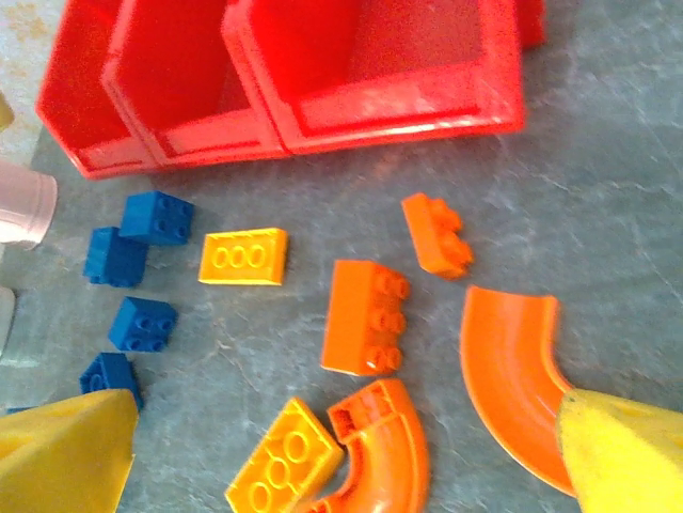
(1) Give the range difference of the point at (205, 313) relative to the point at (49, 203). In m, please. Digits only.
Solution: -0.178
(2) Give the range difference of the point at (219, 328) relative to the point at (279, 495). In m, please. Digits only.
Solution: 0.078
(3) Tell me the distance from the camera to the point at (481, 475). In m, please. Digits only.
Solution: 0.165
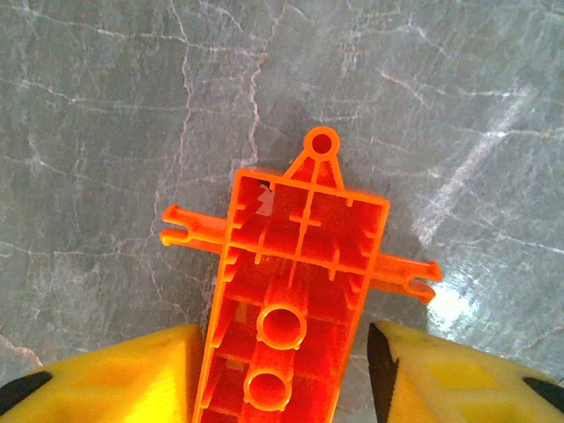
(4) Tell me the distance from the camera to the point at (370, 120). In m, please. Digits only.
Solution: 0.088
